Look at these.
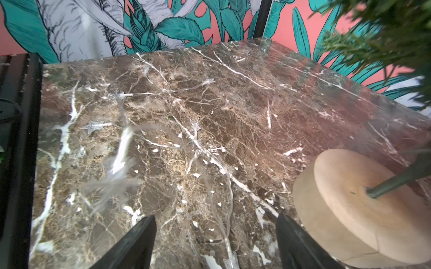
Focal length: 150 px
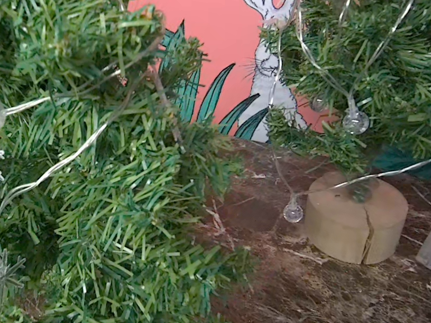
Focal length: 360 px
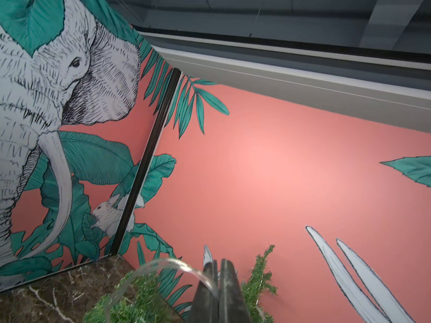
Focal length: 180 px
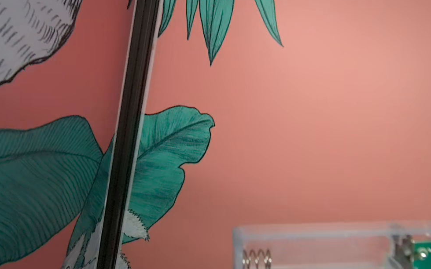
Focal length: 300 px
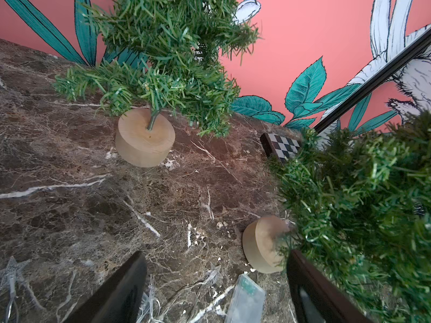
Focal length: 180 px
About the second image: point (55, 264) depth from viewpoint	21 centimeters
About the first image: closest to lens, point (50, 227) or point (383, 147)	point (50, 227)
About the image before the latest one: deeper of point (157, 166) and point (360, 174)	point (157, 166)
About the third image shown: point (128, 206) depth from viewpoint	94 centimeters
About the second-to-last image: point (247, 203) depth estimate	60 centimeters
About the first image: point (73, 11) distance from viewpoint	34 centimeters
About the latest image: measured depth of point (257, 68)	58 centimeters
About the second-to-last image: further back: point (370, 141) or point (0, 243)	point (370, 141)
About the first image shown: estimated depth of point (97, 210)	16 centimeters
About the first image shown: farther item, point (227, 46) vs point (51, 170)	point (227, 46)
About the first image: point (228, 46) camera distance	51 centimeters
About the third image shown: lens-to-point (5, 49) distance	45 centimeters
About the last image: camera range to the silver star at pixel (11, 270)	21 centimeters
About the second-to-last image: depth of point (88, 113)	50 centimeters
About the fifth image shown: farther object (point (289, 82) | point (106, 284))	point (289, 82)
